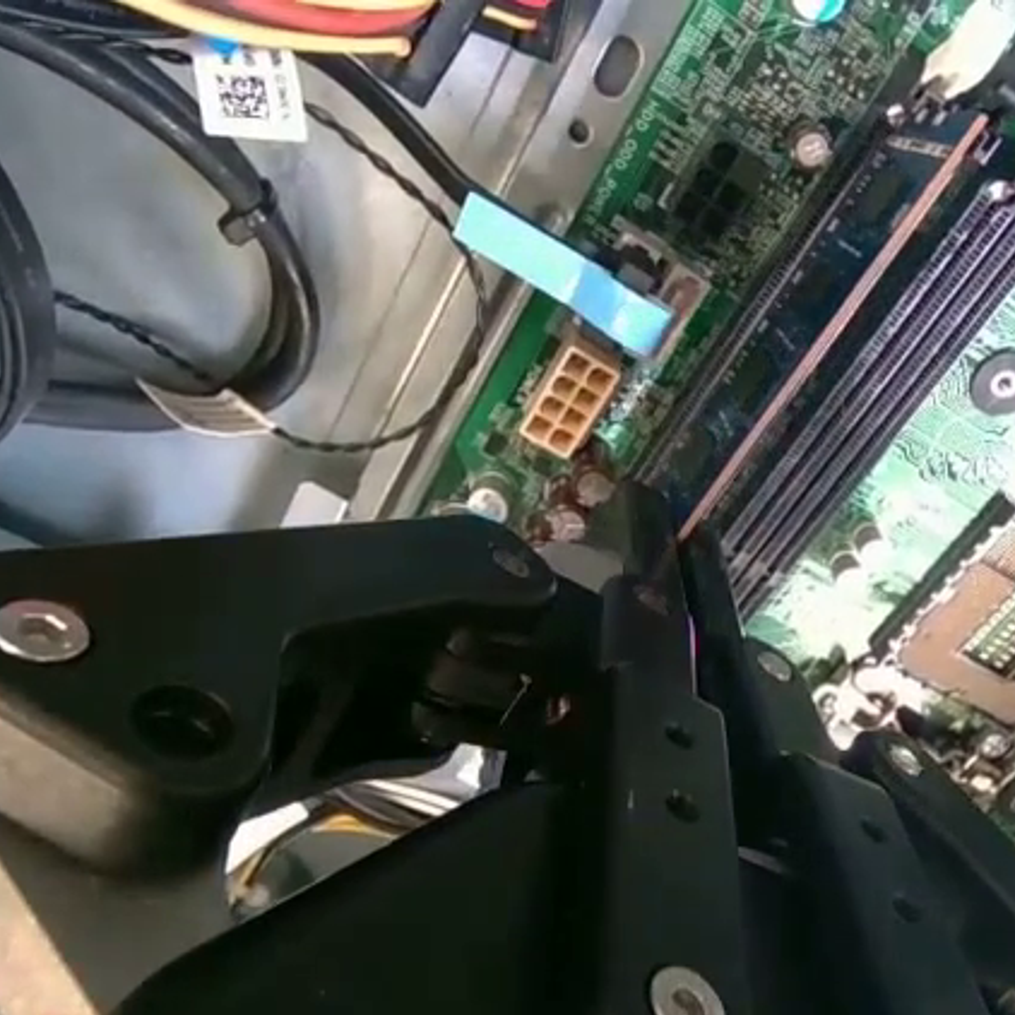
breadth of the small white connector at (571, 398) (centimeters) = 1.2
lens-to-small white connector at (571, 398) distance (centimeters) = 16.0
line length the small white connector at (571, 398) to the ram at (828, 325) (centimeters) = 4.4
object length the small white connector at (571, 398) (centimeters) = 2.0
